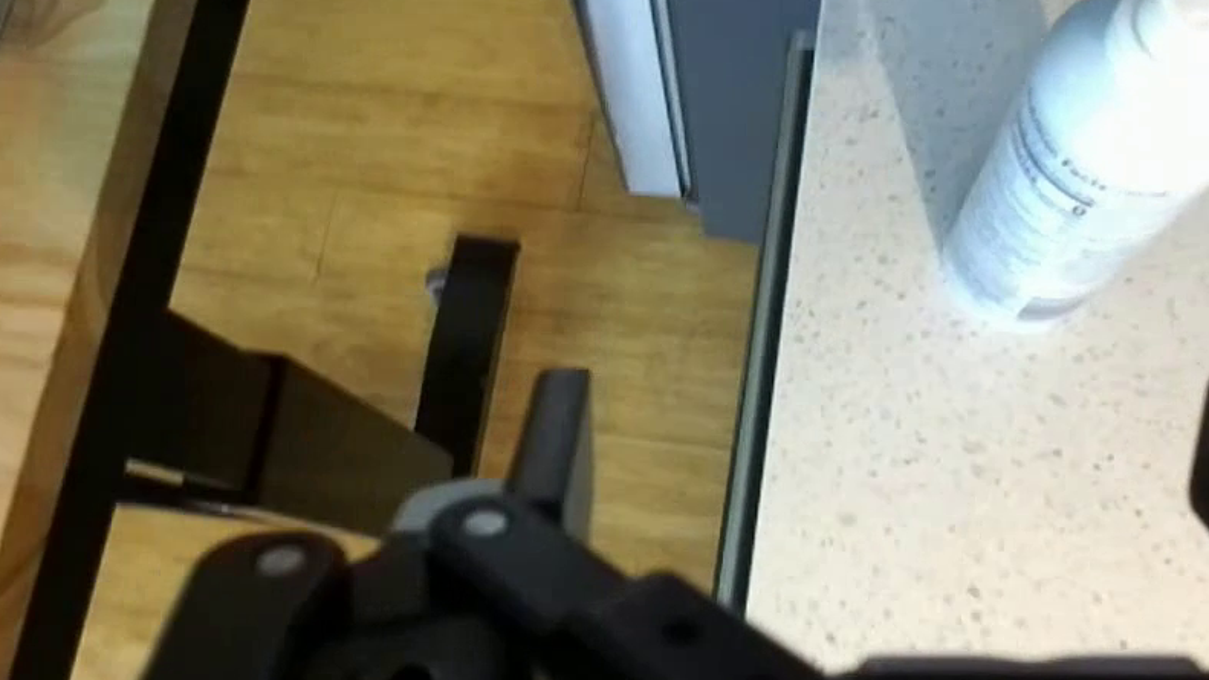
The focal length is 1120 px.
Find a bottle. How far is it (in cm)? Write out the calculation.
Position in the image: (1133, 121)
Edges: (1048, 37), (1196, 195)
Span in the image = sqrt((1196 - 1048)**2 + (195 - 37)**2) = 216 px
Physical span ~ 5.7 cm
Depth = focal length * physical span / span in the image = 1120 * 5.7 / 216 = 29.6 cm
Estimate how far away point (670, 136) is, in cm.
116.6
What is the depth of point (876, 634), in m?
0.39
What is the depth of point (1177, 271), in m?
0.42
